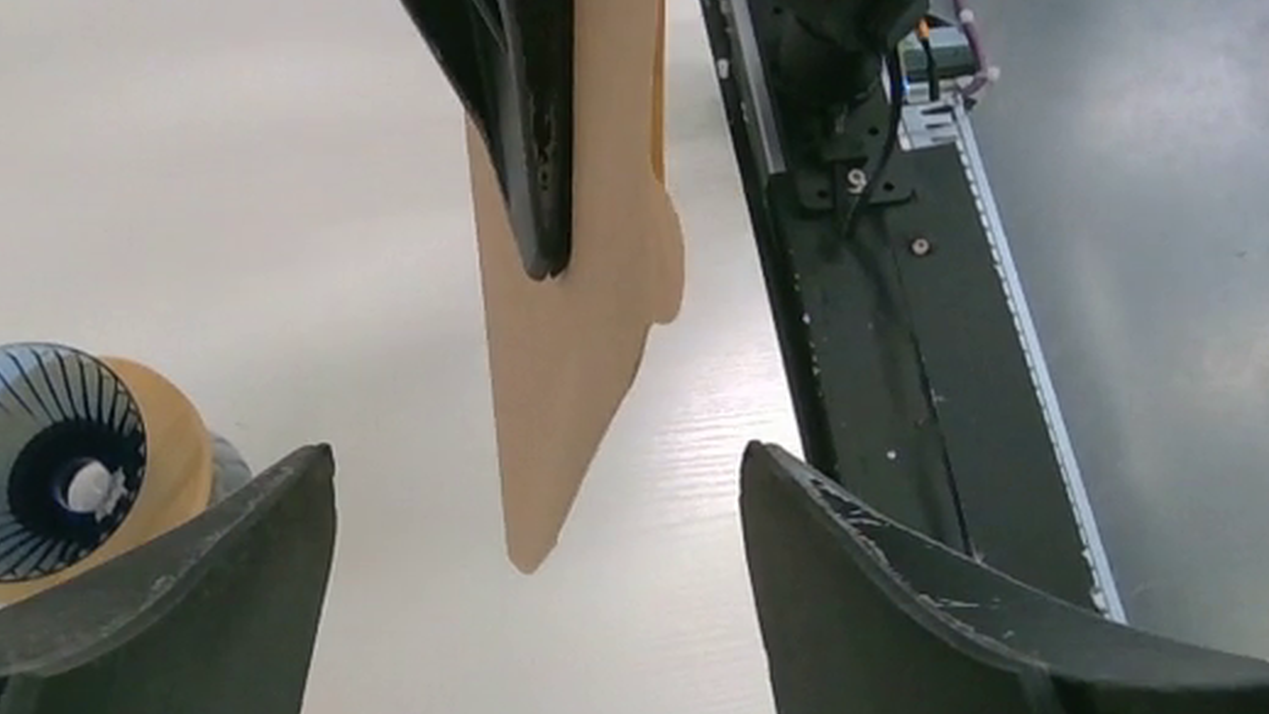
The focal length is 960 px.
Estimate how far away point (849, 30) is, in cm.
50.0
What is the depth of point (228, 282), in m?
0.583
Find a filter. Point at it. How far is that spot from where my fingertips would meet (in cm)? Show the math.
Where the fingertips would meet: at (534, 470), depth ≈ 14.9 cm
Filter: at (18, 460), depth ≈ 43.0 cm
Ahead = object depth − fingertip depth = 43.0 − 14.9 = 28.1 cm
Right of the fingertips ≈ -23.7 cm
Down from the fingertips ≈ 2.9 cm
Straight-line distance = √(ahead² + right² + down²) = √(28.1² + (-23.7)² + 2.9²) = 36.9 cm
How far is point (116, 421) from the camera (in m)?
0.415
